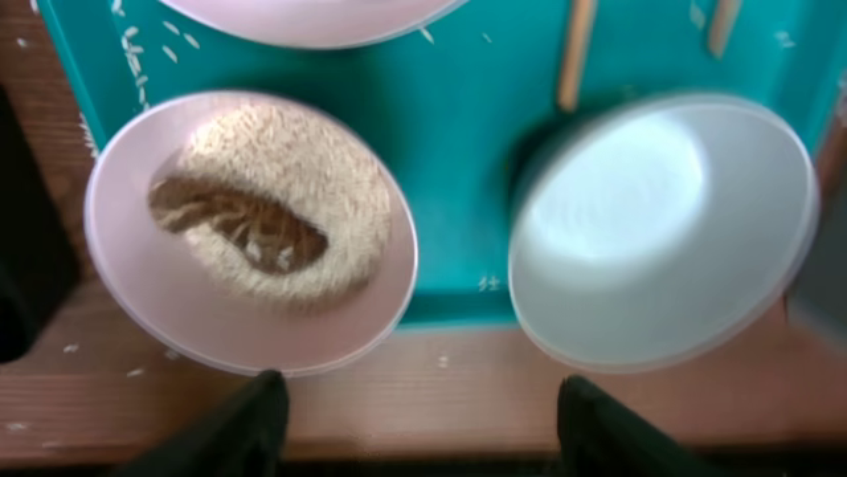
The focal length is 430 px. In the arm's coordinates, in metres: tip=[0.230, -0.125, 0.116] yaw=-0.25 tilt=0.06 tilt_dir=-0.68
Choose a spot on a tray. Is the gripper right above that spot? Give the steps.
Tray: at (445, 100)
Going straight down, the gripper lands at: (411, 232)
Gap right in the picture ≈ 0.015 m
Gap up in the picture ≈ 0.042 m
Picture right, in the arm's axes = (cos(yaw), sin(yaw)) = (cos(-0.25), sin(-0.25)) = (0.969, -0.247)
Picture up, in the arm's axes = (-sin(yaw), cos(yaw)) = (0.247, 0.969)
Move = gap right · picture right + gap up · picture up = 0.015 · (0.969, -0.247) + 0.042 · (0.247, 0.969) = (0.025, 0.037) m
Goal = tip + move = (0.230, -0.125) + (0.025, 0.037) = (0.255, -0.088) m
Length of the move = √(0.025² + 0.037²) = 0.045 m
Lined up (within 0.02 m)? 0.045 ≥ 0.02, so no
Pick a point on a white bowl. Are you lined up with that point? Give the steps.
White bowl: at (666, 220)
Going straight down, the gripper lands at: (411, 232)
Gap right in the picture ≈ 0.126 m
Gap up in the picture ≈ -0.013 m (measured parallel to the ground, though from here the point appears above the landing spot)
Picture right, in the arm's axes = (cos(yaw), sin(yaw)) = (cos(-0.25), sin(-0.25)) = (0.969, -0.247)
Picture up, in the arm's axes = (-sin(yaw), cos(yaw)) = (0.247, 0.969)
Move = gap right · picture right + gap up · picture up = 0.126 · (0.969, -0.247) + (-0.013) · (0.247, 0.969) = (0.119, -0.044) m
Goal = tip + move = (0.230, -0.125) + (0.119, -0.044) = (0.349, -0.169) m
Length of the move = √(0.119² + (-0.044)²) = 0.127 m
Lined up (within 0.02 m)? 0.127 ≥ 0.02, so no
